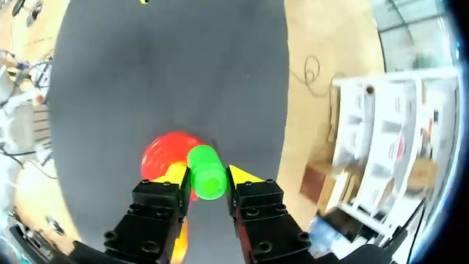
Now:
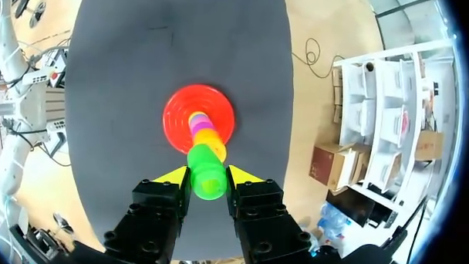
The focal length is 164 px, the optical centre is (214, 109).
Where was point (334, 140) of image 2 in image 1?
[327, 160]
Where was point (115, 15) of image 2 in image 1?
[92, 42]
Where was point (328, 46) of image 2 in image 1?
[329, 64]
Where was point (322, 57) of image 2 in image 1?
[320, 75]
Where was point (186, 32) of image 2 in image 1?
[166, 71]
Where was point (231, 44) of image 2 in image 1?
[217, 87]
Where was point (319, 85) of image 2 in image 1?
[316, 104]
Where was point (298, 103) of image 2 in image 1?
[292, 123]
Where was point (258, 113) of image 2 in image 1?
[242, 163]
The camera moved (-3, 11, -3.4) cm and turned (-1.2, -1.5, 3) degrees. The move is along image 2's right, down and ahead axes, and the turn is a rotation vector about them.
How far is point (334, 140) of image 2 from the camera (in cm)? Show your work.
Match in image 1: (327, 160)
Lens distortion: too large to triangulate
Estimated depth ≈ 134.7 cm
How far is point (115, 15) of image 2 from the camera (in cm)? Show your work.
Match in image 1: (92, 42)
Lens distortion: too large to triangulate
Estimated depth ≈ 34.8 cm
